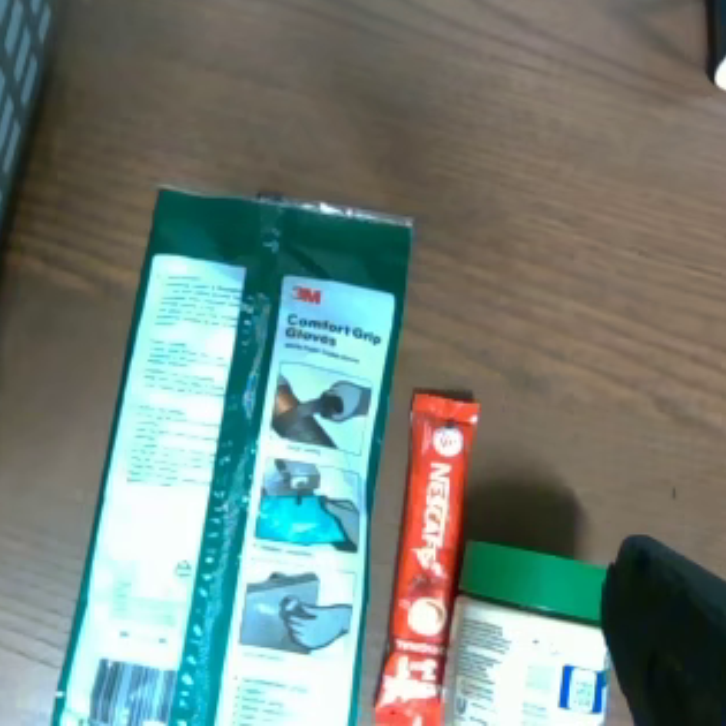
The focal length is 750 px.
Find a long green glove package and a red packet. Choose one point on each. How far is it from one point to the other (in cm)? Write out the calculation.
Long green glove package: pixel (215, 641), depth ≈ 34.0 cm
Red packet: pixel (445, 416), depth ≈ 38.2 cm
Gap across the image ≈ 15.0 cm
Depth gap = 38.2 - 34.0 = 4.2 cm
Straight-line distance = sqrt(gap across the image^2 + depth gap^2) = sqrt(15.0^2 + 4.2^2) = 15.6 cm
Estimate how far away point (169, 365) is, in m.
0.375
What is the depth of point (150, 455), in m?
0.363
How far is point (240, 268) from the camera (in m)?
0.391
